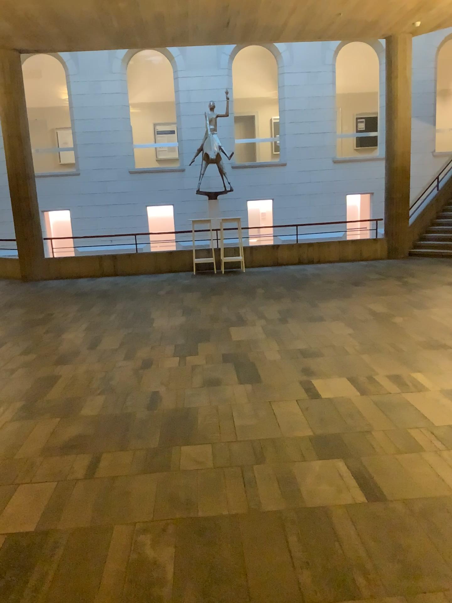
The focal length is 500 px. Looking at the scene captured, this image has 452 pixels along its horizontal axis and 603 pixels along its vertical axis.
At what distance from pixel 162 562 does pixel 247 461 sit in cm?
92

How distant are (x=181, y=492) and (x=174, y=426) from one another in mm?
827

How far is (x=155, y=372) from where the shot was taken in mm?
4633

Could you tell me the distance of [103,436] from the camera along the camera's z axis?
339 cm

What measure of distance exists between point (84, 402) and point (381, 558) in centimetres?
257

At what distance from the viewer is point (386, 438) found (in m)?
3.16

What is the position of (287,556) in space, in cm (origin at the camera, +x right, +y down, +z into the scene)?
(27, 114, 218)

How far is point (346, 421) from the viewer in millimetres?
3430

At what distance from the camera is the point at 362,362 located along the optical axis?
4.59 metres

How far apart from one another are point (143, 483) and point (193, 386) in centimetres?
149

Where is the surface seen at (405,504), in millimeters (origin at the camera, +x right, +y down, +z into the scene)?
(899, 1045, 2498)

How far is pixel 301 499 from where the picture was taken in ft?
8.47

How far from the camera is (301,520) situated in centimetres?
241

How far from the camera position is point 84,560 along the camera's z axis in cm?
221

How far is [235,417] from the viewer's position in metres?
3.62

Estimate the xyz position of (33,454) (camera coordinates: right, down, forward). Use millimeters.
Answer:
(-1222, 1016, 3182)
